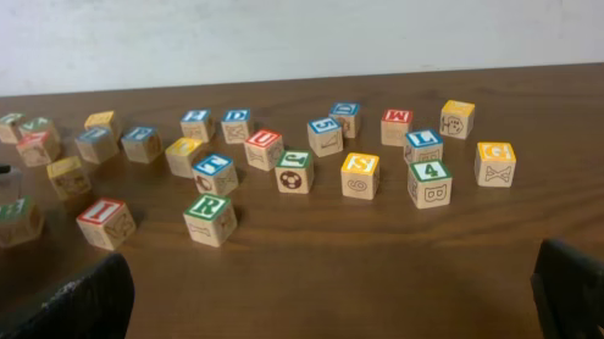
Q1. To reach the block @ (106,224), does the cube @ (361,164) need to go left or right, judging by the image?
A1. left

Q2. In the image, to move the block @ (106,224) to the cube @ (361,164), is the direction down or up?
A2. up

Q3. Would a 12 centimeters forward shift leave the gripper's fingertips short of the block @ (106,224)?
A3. yes

